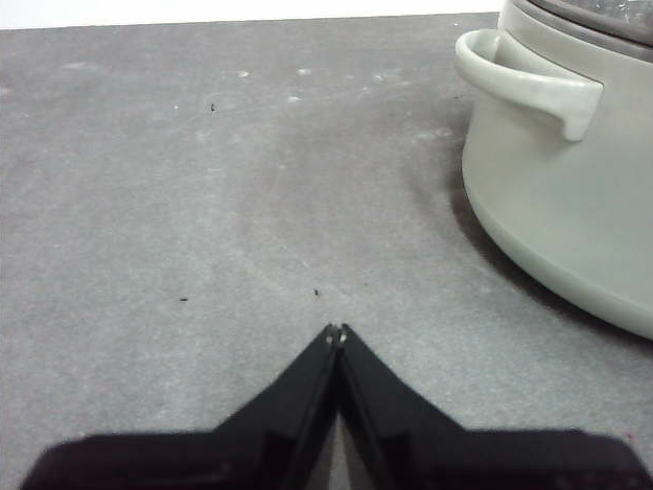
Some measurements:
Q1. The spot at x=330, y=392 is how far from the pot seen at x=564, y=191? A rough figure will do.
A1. approximately 16 centimeters

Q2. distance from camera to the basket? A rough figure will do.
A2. I can't find the basket in this picture.

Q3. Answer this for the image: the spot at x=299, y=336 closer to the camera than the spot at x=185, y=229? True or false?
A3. true

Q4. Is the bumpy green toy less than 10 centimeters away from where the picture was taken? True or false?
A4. I don't see any bumpy green toy in this image.

